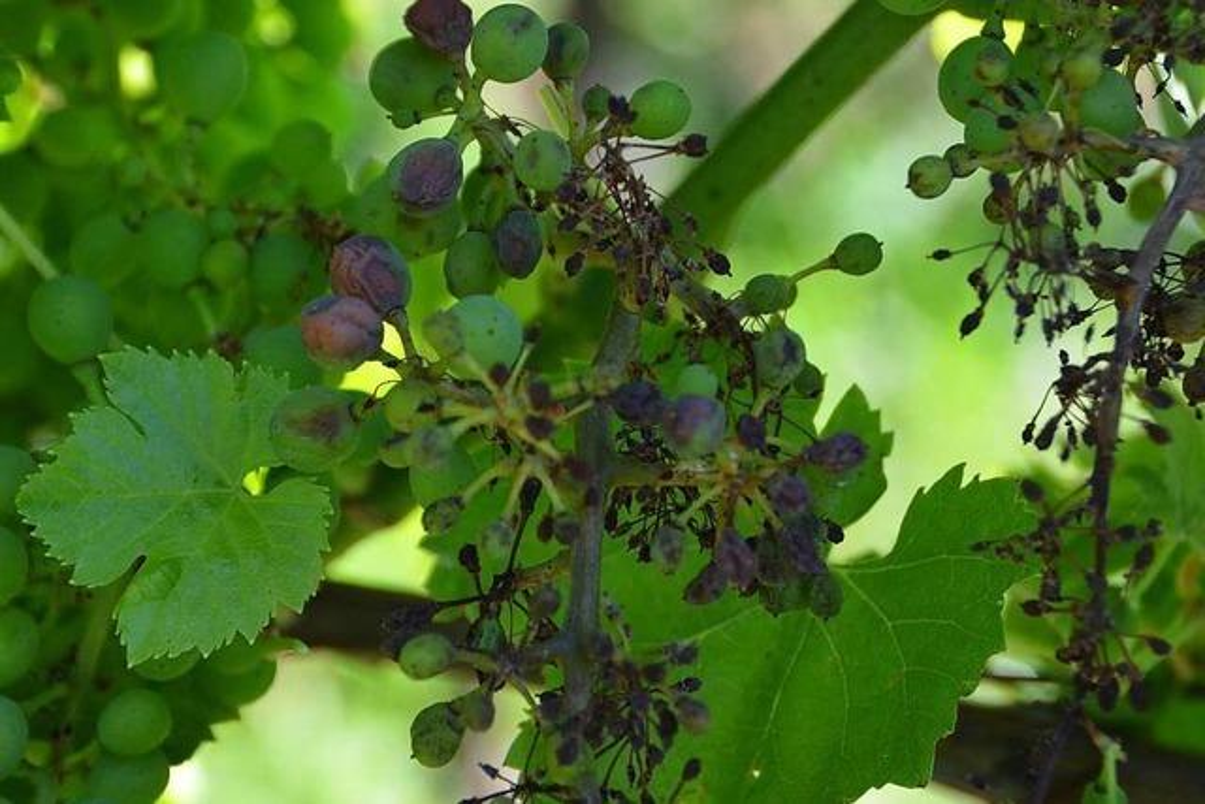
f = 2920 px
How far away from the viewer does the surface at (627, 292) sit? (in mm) In camera coordinates, the surface at (627, 292) has a depth of 410 mm.
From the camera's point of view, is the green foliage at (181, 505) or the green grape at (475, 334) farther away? Out of the green grape at (475, 334) and the green foliage at (181, 505), the one further from the camera is the green foliage.
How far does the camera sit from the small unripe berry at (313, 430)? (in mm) In camera coordinates, the small unripe berry at (313, 430) has a depth of 419 mm.
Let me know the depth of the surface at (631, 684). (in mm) The depth of the surface at (631, 684) is 385 mm.
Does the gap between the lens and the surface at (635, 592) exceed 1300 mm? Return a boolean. False
